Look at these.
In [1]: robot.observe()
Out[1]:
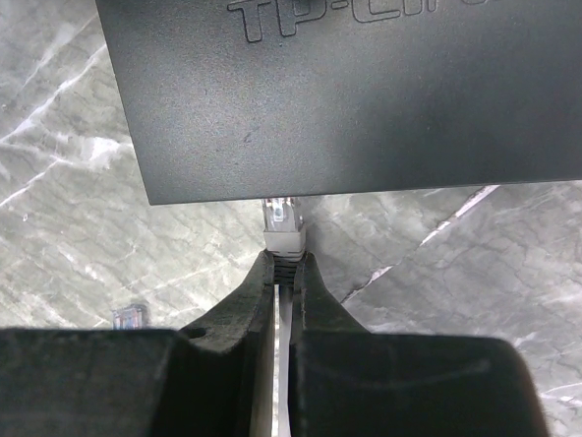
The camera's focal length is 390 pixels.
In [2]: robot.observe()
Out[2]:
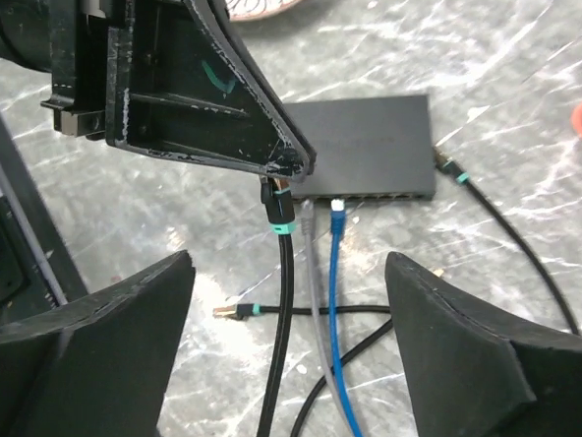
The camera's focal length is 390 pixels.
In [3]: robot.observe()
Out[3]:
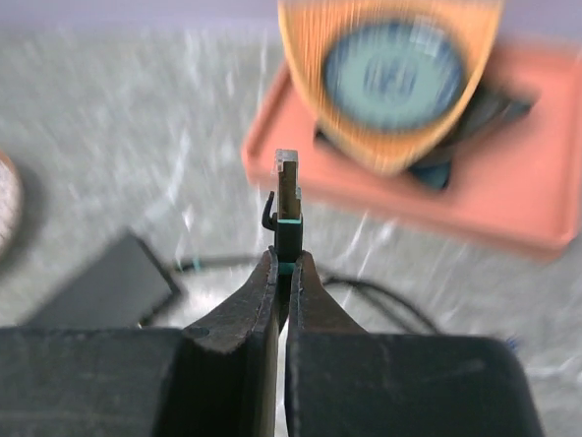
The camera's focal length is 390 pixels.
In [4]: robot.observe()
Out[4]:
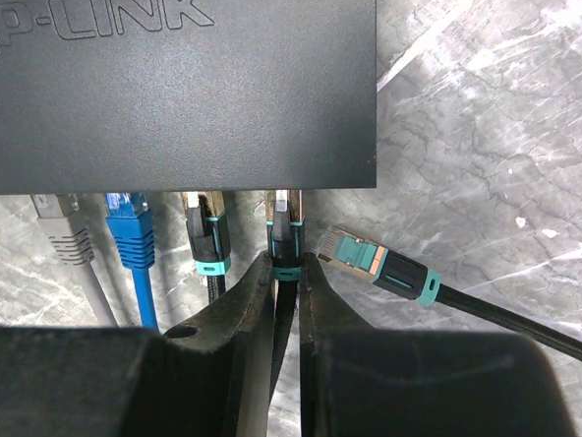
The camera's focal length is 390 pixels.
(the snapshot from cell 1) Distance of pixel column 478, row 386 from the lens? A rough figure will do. 3 cm.
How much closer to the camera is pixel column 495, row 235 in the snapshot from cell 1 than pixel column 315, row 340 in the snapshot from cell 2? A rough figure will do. 21 cm.
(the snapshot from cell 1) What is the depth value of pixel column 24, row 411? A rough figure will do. 3 cm.
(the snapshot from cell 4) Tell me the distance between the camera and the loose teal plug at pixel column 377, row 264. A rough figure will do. 13 cm.
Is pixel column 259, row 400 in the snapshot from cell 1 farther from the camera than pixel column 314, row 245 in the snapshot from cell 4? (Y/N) N.
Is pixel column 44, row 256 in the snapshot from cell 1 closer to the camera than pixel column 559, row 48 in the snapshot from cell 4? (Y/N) N.
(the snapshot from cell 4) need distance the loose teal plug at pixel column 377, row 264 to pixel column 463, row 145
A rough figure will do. 5 cm.
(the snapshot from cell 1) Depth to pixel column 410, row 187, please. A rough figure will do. 11 cm.
